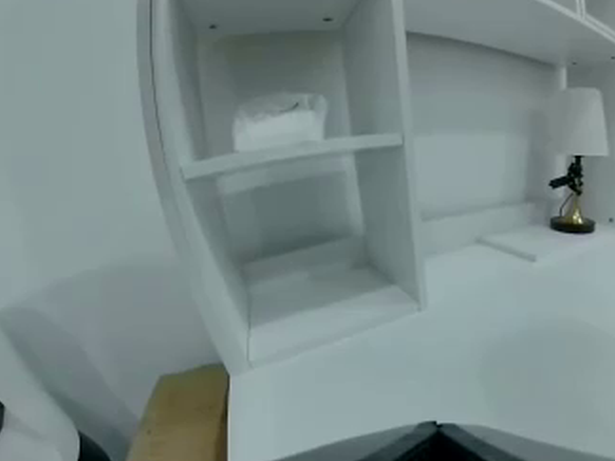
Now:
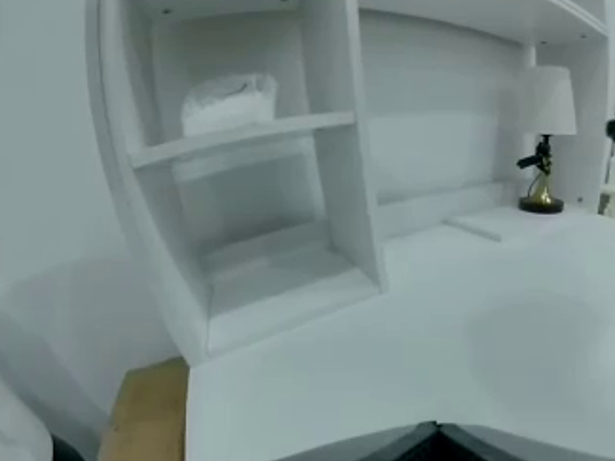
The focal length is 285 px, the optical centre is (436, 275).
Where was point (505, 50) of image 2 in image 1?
[538, 71]
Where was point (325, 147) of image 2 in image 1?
[366, 166]
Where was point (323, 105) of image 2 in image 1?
[369, 126]
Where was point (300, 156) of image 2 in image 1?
[341, 174]
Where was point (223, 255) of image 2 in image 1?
[262, 266]
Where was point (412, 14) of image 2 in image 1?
[449, 36]
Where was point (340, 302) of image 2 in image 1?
[380, 317]
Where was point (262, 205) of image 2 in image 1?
[302, 220]
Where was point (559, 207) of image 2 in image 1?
[590, 227]
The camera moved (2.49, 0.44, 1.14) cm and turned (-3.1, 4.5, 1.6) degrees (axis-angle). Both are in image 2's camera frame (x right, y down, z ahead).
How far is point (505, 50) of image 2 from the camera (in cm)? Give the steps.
In image 1: (538, 71)
Lens distortion: too large to triangulate
Estimated depth ≈ 74.4 cm
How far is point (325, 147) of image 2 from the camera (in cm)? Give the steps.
In image 1: (366, 166)
Lens distortion: too large to triangulate
Estimated depth ≈ 46.9 cm
